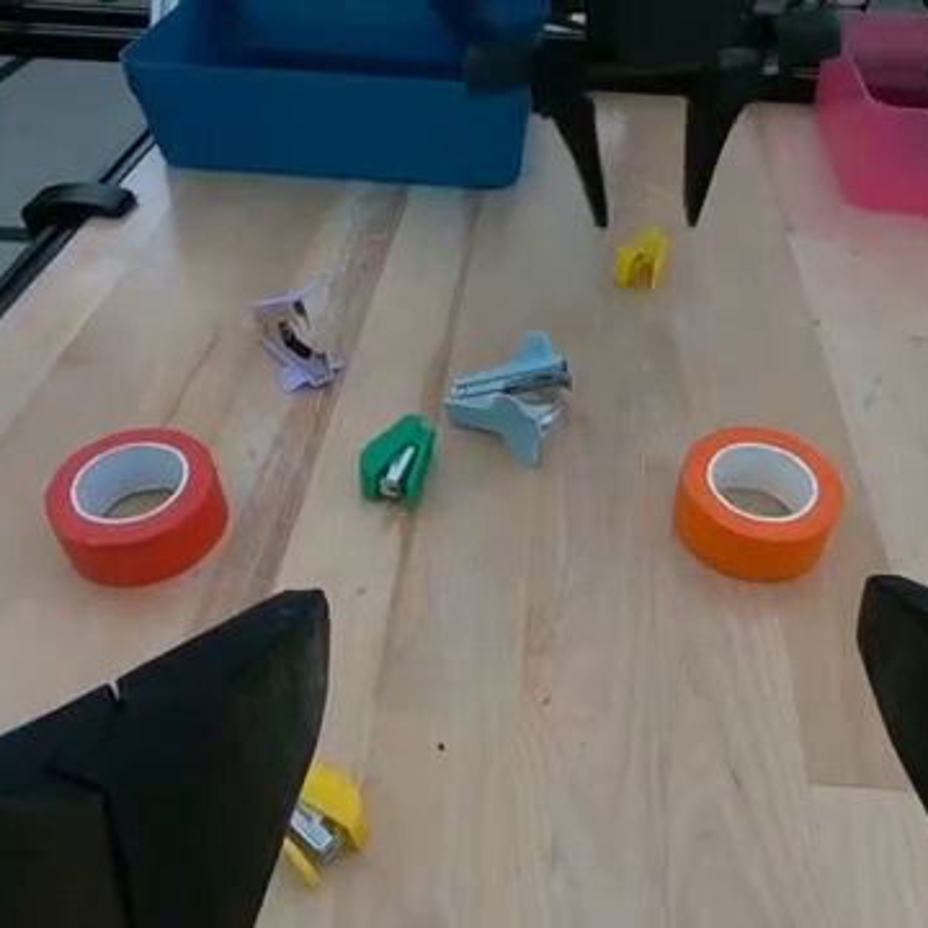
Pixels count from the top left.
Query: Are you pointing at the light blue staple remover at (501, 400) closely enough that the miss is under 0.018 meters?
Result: No
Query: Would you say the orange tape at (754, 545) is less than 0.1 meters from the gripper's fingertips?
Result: No
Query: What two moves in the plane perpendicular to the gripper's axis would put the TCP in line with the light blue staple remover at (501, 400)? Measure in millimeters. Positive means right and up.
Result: (-17, -41)
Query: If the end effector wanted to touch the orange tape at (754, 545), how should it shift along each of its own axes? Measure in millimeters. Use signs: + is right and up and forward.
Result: (77, -78, 180)
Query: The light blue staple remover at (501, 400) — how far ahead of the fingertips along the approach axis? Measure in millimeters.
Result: 242
